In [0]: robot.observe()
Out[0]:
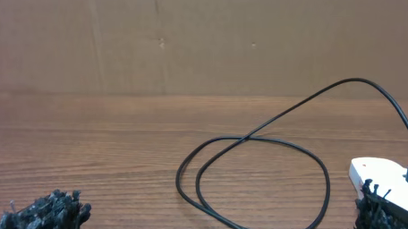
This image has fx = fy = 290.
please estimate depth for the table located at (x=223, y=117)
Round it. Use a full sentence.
The distance from the camera to the table located at (x=223, y=117) is 0.55 metres.
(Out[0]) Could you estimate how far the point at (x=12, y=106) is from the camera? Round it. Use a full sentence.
The picture puts the point at (x=12, y=106) at a depth of 0.65 metres.
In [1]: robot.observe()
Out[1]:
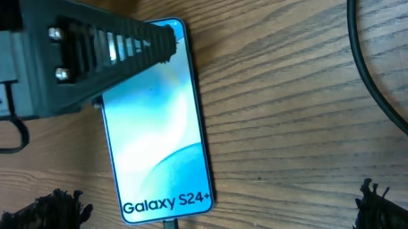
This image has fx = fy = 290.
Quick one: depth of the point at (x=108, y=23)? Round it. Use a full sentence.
The point at (x=108, y=23) is at a depth of 0.17 metres.
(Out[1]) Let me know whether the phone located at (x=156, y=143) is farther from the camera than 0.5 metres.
no
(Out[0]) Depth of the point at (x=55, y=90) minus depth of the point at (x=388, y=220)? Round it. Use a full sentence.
Along the depth axis, the point at (x=55, y=90) lies beyond the point at (x=388, y=220) by 0.62 metres.
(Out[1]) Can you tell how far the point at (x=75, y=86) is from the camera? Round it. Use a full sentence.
The z-distance from the camera to the point at (x=75, y=86) is 0.16 metres.
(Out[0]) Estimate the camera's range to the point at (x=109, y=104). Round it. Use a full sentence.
The camera sees the point at (x=109, y=104) at a depth of 0.63 metres.
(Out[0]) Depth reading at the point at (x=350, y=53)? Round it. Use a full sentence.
Along the camera's viewing axis, the point at (x=350, y=53) is 0.57 metres out.
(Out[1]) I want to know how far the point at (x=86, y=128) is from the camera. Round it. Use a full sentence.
The distance between the lens and the point at (x=86, y=128) is 0.34 metres.
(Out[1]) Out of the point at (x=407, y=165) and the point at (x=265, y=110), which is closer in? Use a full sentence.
Out of the point at (x=407, y=165) and the point at (x=265, y=110), closest to the camera is the point at (x=407, y=165).
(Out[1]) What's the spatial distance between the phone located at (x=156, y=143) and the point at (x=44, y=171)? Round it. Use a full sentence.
Taking depth into account, the phone located at (x=156, y=143) and the point at (x=44, y=171) are 0.26 metres apart.
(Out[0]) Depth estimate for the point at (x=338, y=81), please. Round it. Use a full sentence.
The distance between the lens and the point at (x=338, y=81) is 0.60 metres.
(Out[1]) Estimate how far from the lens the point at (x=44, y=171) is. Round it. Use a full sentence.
The camera is separated from the point at (x=44, y=171) by 0.42 metres.
